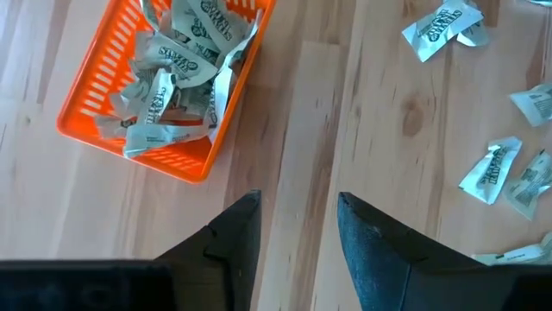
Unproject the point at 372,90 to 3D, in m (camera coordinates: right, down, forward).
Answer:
(0.085, -0.062, 0.252)

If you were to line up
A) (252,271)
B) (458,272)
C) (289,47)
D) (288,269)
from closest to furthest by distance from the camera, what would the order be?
1. (458,272)
2. (252,271)
3. (288,269)
4. (289,47)

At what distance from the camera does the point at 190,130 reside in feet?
0.65

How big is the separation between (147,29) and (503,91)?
0.32m

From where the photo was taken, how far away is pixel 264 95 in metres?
0.25

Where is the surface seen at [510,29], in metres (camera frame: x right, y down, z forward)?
(0.216, -0.120, 0.258)

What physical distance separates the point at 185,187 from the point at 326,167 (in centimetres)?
12.4

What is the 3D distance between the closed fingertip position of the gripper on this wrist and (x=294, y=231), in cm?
13.7

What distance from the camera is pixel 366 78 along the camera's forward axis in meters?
0.25

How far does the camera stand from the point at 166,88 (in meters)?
0.20

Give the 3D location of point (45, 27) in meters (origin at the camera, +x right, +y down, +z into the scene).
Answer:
(-0.218, -0.123, 0.259)

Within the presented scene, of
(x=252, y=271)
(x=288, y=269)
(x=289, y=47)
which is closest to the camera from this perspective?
(x=252, y=271)

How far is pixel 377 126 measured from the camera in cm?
24.9

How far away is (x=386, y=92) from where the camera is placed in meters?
0.25

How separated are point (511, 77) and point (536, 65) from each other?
2.6cm

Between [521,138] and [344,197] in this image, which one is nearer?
[344,197]

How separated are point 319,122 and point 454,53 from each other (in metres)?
0.14

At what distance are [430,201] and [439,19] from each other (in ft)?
0.54

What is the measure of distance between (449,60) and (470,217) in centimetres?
14.2

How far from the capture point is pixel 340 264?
236 millimetres

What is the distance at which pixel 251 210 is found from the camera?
86mm

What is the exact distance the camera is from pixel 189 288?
0.04 meters

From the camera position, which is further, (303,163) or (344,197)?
(303,163)

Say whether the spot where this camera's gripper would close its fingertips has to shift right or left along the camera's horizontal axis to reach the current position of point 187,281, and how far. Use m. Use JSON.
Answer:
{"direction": "left", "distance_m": 0.023}

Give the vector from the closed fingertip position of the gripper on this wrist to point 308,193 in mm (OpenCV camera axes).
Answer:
(16, 11, 133)

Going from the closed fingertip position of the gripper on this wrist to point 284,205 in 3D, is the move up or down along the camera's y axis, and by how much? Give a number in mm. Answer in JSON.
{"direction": "down", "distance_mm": 21}
